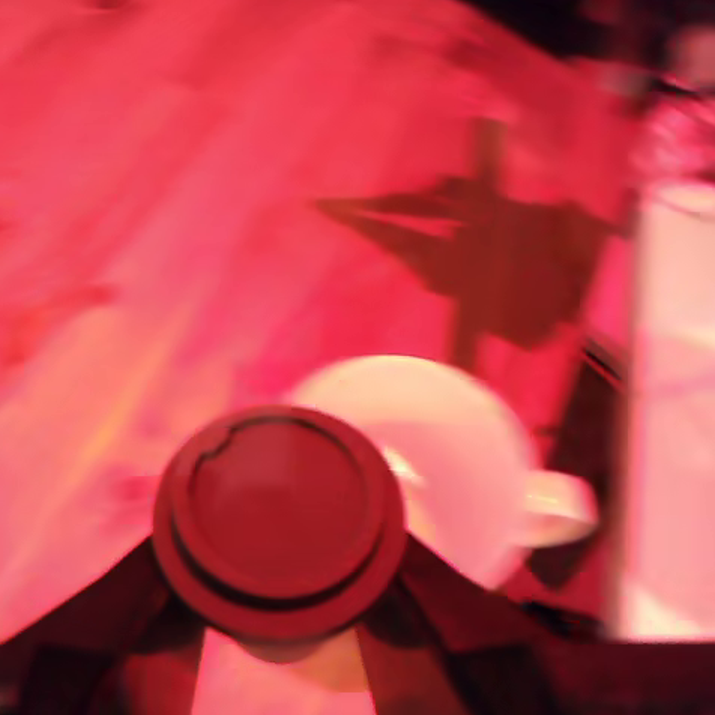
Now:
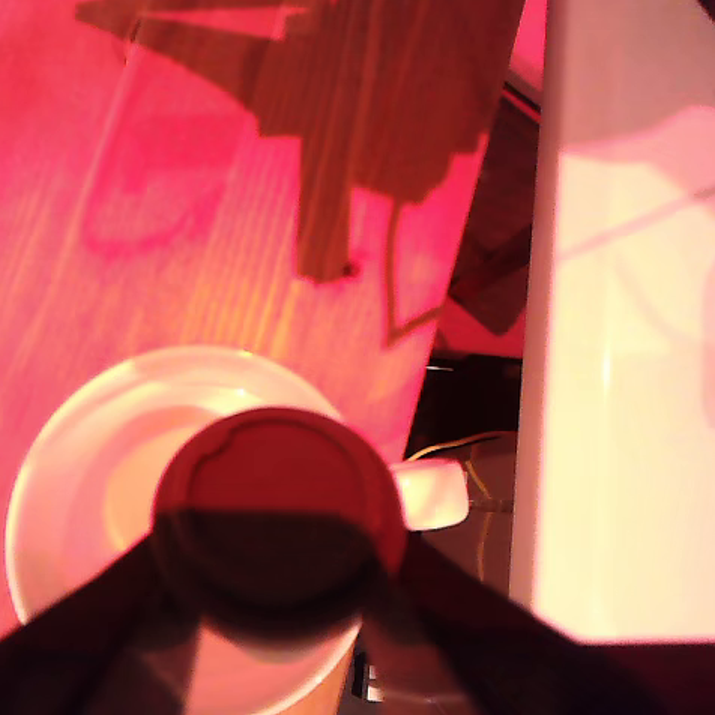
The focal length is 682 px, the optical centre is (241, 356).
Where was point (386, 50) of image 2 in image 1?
[519, 258]
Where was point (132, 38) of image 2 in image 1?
[345, 223]
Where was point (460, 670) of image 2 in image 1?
on the gripper
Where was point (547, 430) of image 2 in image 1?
[644, 525]
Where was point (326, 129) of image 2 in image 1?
[474, 298]
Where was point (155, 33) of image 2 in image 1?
[361, 223]
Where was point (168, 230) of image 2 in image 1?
[356, 339]
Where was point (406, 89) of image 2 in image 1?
[532, 283]
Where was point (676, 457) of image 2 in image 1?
out of view
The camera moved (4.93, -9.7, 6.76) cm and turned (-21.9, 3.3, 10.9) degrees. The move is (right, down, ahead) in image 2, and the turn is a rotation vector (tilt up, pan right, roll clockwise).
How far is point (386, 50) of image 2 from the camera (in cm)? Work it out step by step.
In image 1: (519, 258)
Lens distortion: small
With the camera's turn undone = (519, 258) rotated by (21.9, -3.3, -10.9) degrees = (460, -90)
Shift in y = -90 - 50 = -140 px
Pixels from centre = -90 - 356 = -446 px
Depth = (focal length * move down - pixels from centre * move ahead) / shift = (682 * (-9.7) - (-446) * 6.76) / (-140) = (-6615.4 - (-3014.96)) / (-140) = -3600.44 / (-140) = 25.7 cm
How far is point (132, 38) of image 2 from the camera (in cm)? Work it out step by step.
In image 1: (345, 223)
Lens distortion: small
With the camera's turn undone = (345, 223) rotated by (21.9, -3.3, -10.9) degrees = (260, -100)
Shift in y = -100 - 38 = -138 px
Pixels from centre = -100 - 356 = -456 px
Depth = (focal length * move down - pixels from centre * move ahead) / shift = (682 * (-9.7) - (-456) * 6.76) / (-138) = (-6615.4 - (-3082.56)) / (-138) = -3532.84 / (-138) = 25.6 cm
